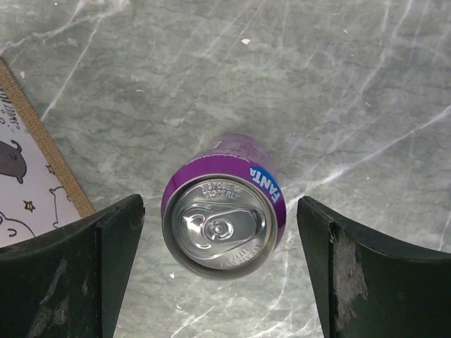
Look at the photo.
Tell me how far into the scene the purple soda can sits, measured from the camera. Answer in a sentence. It's about 12.6cm away.
